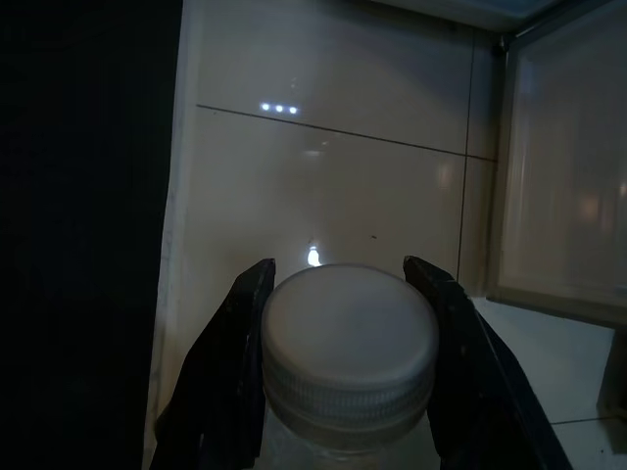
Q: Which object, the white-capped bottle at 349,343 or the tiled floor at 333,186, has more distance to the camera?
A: That would be the tiled floor.
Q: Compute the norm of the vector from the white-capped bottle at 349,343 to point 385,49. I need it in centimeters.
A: Best guess: 81cm.
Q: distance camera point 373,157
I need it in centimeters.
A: Around 77cm.
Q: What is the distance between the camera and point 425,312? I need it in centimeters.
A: I'd say 8cm.
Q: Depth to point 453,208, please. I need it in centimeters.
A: Close to 81cm.
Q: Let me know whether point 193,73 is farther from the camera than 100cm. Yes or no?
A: no
